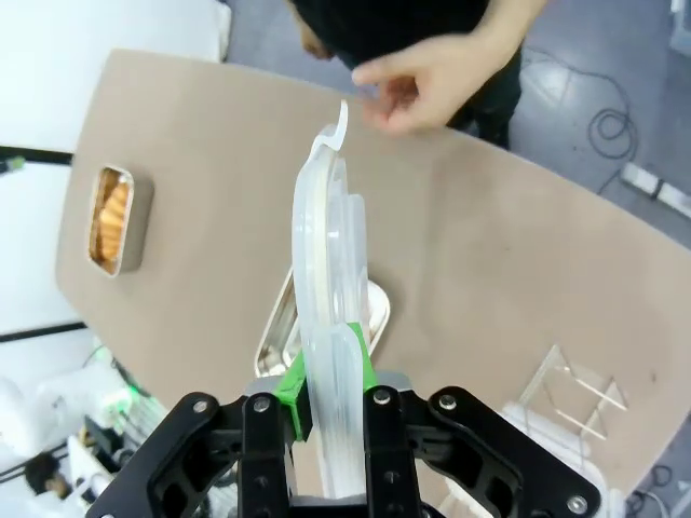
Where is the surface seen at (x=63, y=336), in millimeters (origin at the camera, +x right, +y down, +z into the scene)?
(-1290, 312, 1458)

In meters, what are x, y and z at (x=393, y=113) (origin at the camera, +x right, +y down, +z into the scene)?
(0.047, -0.149, 0.360)

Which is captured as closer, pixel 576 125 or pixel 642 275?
pixel 642 275

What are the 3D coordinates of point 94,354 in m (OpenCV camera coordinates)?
(-0.684, 0.236, 0.906)

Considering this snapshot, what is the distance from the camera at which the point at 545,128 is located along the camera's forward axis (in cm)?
112.5

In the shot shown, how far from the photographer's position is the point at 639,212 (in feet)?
3.327

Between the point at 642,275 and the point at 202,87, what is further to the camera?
the point at 202,87

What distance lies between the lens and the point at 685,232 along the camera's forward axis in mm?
944

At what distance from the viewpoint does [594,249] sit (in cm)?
36.1

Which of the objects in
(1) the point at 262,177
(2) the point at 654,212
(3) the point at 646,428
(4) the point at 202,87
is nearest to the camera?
(3) the point at 646,428

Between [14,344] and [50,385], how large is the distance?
34.17 inches

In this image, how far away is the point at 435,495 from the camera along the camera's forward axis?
44.8cm

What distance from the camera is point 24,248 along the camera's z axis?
1.140m

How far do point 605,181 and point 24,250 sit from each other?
2.071m

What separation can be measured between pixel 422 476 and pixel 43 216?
4.976 feet

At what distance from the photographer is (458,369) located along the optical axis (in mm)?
431

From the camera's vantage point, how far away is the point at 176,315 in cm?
60.9

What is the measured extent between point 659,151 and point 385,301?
119.3cm

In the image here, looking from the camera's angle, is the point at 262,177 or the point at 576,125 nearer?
the point at 262,177

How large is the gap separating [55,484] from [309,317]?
7.534 feet

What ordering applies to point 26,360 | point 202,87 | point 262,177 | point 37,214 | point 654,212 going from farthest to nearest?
point 26,360
point 37,214
point 654,212
point 202,87
point 262,177

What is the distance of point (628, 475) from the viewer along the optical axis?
343 mm

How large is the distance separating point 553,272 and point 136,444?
41.23 inches
